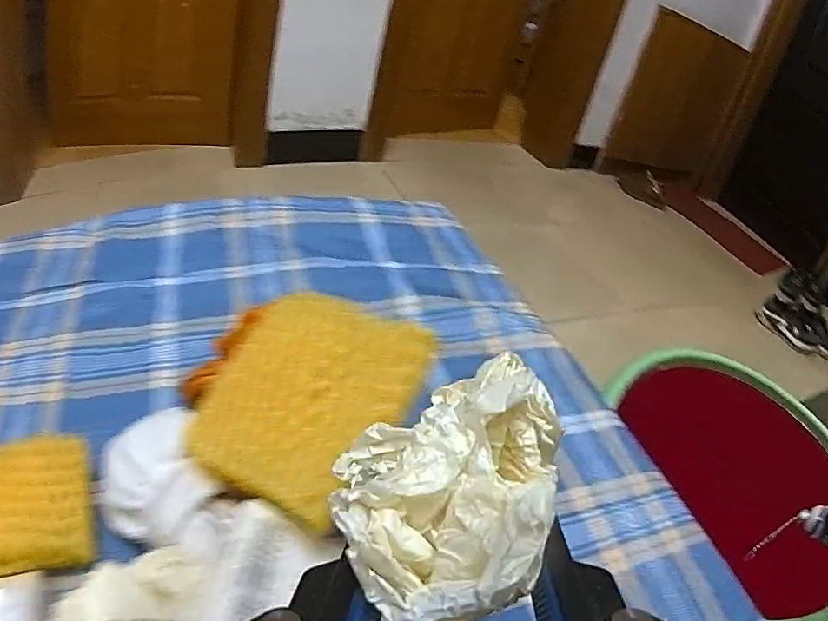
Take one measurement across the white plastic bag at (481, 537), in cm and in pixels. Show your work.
True size ~ 3.8 cm
Edges: (417, 423), (516, 600)
Size in the image = sqrt((516 - 417)**2 + (600 - 423)**2) = 203 px
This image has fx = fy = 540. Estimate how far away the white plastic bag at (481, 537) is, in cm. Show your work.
Distance = focal length * true size / size in the image = 540 * 3.8 / 203 = 10.1 cm
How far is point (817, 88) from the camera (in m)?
1.933
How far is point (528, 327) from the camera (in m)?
0.352
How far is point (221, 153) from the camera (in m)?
1.638
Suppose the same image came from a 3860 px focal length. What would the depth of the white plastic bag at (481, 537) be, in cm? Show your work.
Distance = focal length * true size / size in the image = 3860 * 3.8 / 203 = 72.3 cm
